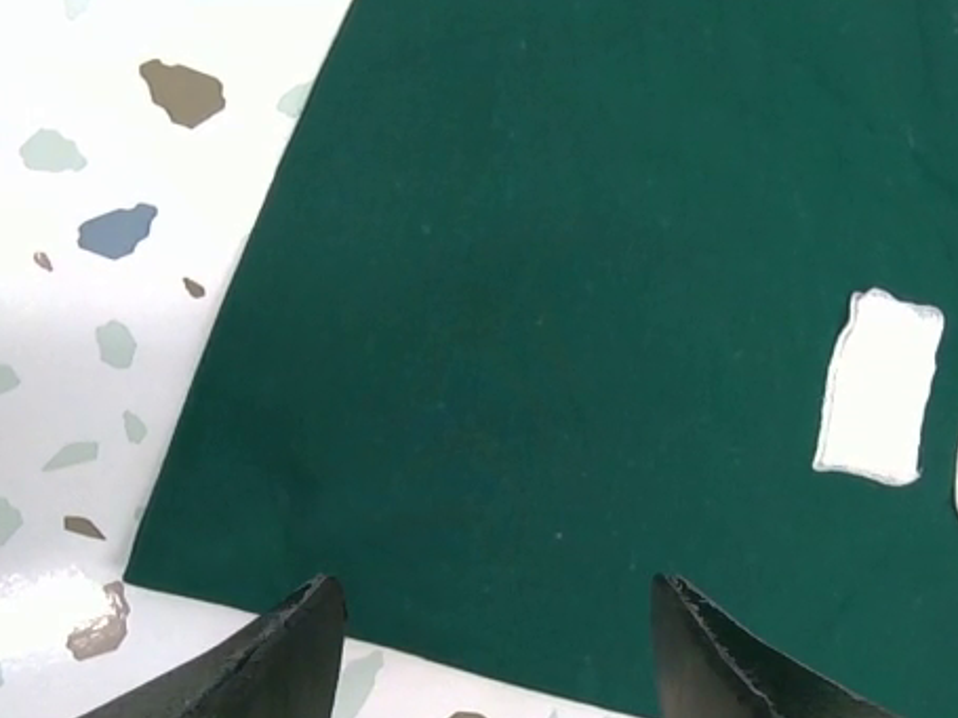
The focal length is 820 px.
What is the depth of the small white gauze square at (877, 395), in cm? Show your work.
Real size ≈ 6.8 cm
Endpoints: (864, 476), (894, 297)
Size in pixels = √((894 − 864)² + (476 − 297)²) = 181 px
Distance from the camera = focal length × real size / size in pixels = 820 × 6.8 / 181 = 30.8 cm
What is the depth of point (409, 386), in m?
0.238
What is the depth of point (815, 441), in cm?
30.0
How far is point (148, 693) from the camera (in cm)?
9.3
